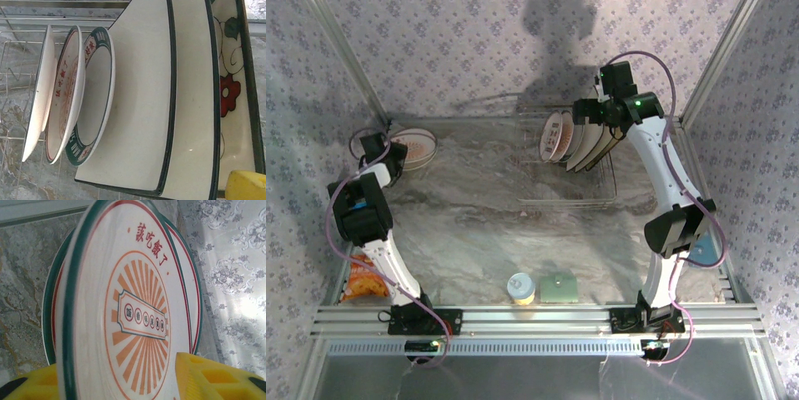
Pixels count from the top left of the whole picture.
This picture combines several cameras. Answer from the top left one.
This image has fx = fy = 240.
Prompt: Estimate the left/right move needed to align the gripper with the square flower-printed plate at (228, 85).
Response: right: 10.7 cm

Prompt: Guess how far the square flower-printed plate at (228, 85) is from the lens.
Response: 20.9 cm

